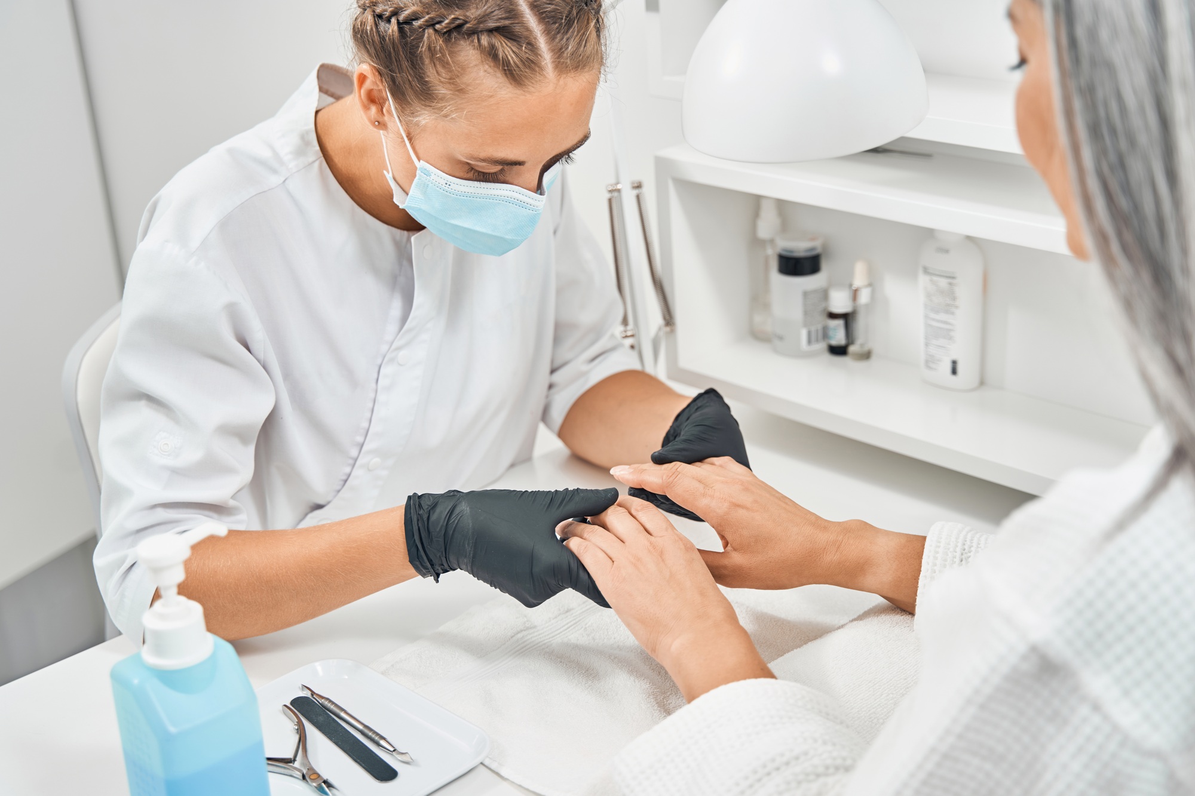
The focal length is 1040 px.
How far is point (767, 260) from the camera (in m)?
1.571
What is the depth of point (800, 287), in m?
1.474
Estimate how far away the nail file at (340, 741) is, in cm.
86.9
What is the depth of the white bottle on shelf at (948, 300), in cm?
133.3
